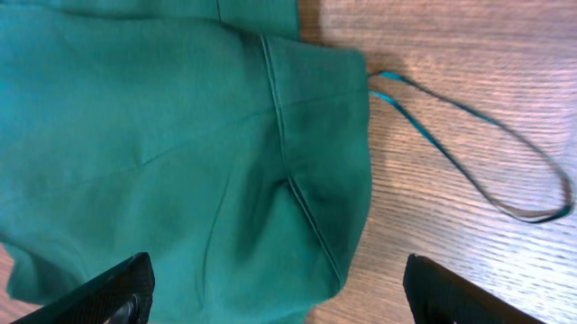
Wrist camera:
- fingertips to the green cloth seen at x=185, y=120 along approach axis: 10 centimetres
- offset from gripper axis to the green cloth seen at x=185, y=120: Left 6 centimetres, up 2 centimetres
